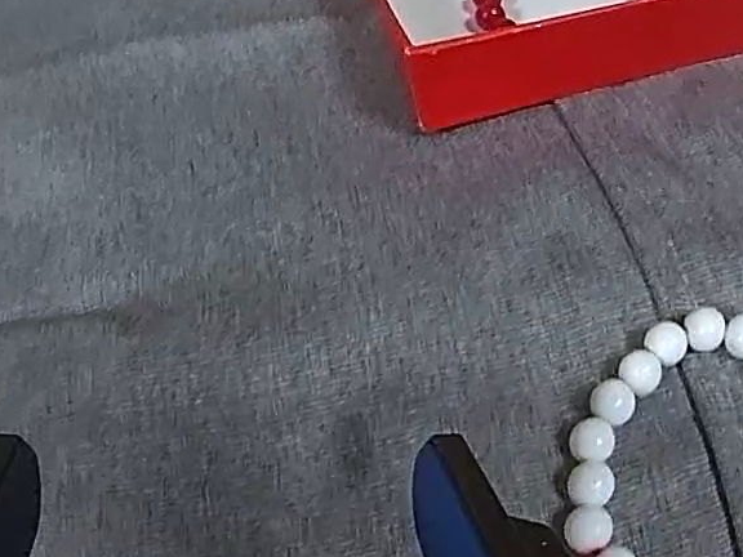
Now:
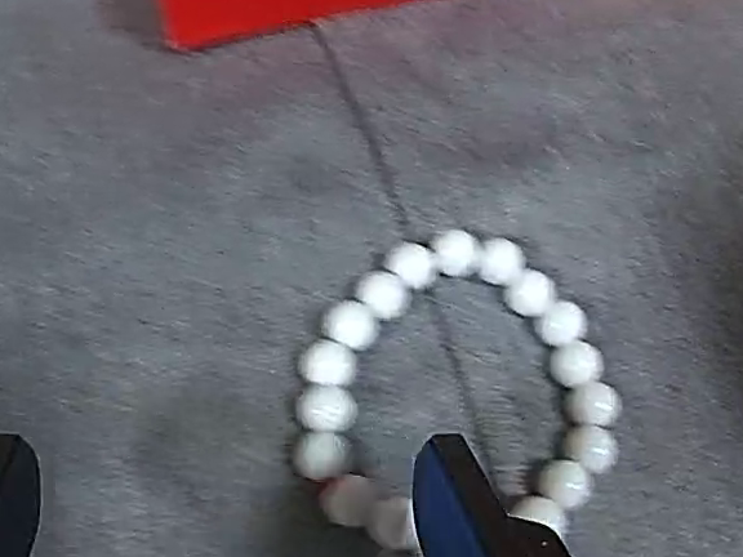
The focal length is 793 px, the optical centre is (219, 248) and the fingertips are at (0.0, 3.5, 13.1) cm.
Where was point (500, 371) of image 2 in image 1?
out of view
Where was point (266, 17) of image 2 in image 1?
[509, 98]
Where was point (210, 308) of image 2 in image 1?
[479, 388]
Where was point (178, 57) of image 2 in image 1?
[426, 138]
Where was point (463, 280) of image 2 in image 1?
[711, 355]
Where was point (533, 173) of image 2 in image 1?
out of view
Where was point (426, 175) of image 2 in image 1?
[673, 253]
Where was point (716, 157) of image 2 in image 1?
out of view
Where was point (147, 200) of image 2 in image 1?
[412, 283]
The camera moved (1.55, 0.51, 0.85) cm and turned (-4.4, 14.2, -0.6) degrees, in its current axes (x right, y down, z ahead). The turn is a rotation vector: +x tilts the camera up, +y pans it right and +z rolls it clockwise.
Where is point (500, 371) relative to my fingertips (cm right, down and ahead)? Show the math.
Match in image 1: out of view, so can't triangulate
Depth by eye ≈ 15.0 cm
Right of the camera ≈ 5.6 cm
Down from the camera ≈ 2.4 cm
Offset = (right, down, depth) - fingertips = (5.6, 2.4, 15.0) - (0.0, 3.5, 13.1) = (5.6, -1.1, 1.9) cm
Would closing now pinch that exact spot? no
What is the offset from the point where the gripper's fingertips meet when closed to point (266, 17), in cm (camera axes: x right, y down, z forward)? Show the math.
Match in image 1: (509, 98)
Lens distortion: too large to triangulate
Depth by eye ≈ 20.3 cm
Right of the camera ≈ 1.2 cm
Down from the camera ≈ -6.1 cm
Offset = (right, down, depth) - fingertips = (1.2, -6.1, 20.3) - (0.0, 3.5, 13.1) = (1.2, -9.6, 7.2) cm
Would closing now pinch that exact spot? no
